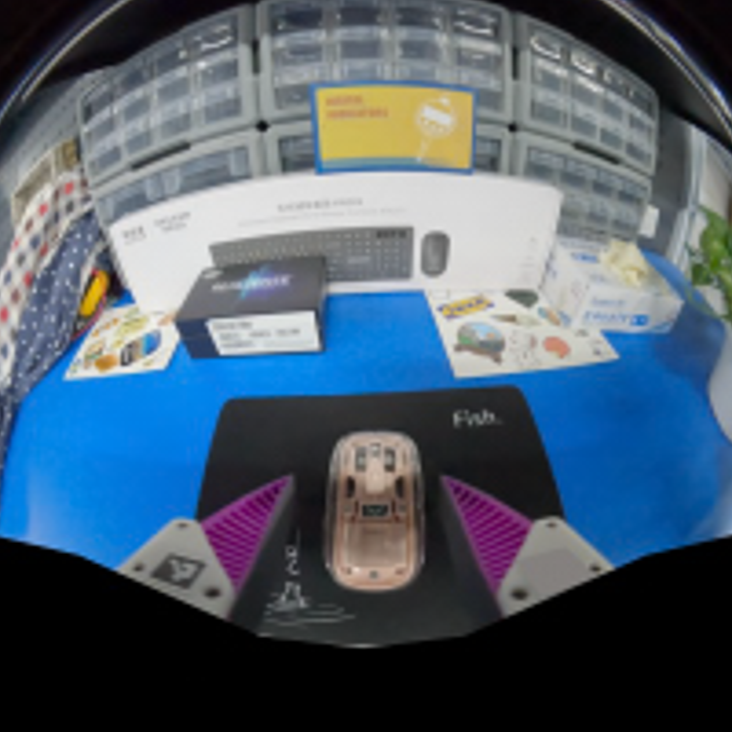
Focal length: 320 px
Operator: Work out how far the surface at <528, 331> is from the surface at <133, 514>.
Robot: 41.9 cm
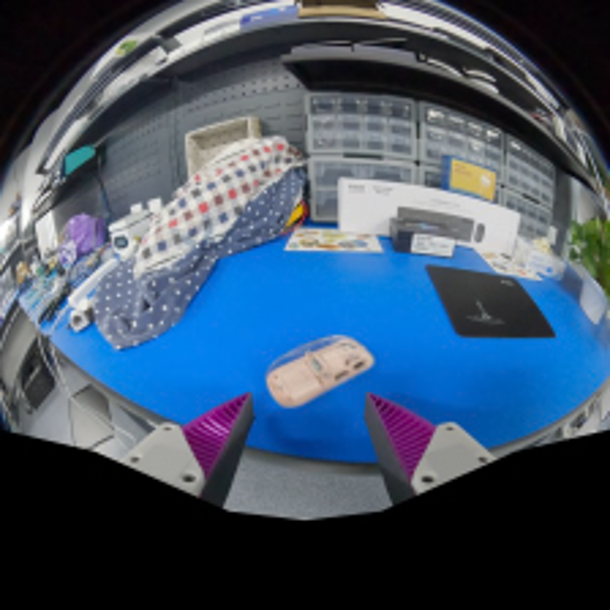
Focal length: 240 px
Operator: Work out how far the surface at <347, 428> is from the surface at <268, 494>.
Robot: 91.0 cm
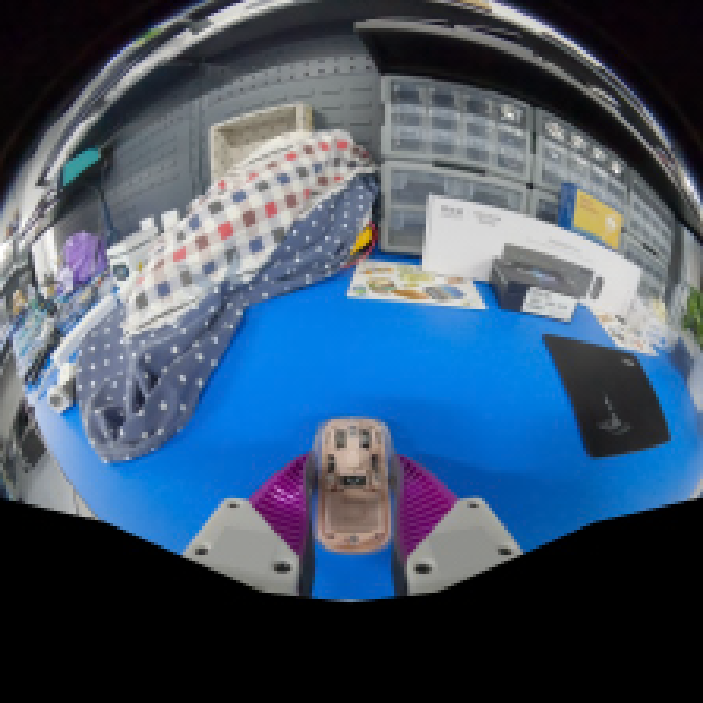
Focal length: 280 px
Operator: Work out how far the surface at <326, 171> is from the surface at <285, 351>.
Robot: 31.6 cm
